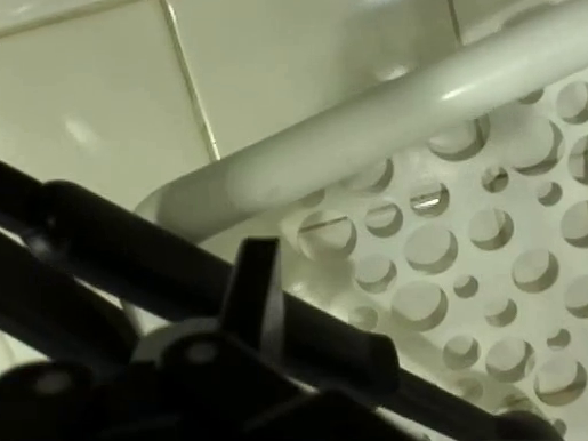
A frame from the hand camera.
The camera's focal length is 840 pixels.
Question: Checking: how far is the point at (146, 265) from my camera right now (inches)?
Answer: It's roughly 8.7 in from the lens.

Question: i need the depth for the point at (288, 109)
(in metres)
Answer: Around 0.351 m.

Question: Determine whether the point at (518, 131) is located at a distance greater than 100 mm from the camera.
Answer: yes

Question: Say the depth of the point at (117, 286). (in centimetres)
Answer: The depth is 21.8 cm.

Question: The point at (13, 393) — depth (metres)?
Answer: Close to 0.108 m.

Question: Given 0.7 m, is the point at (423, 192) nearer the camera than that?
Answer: yes

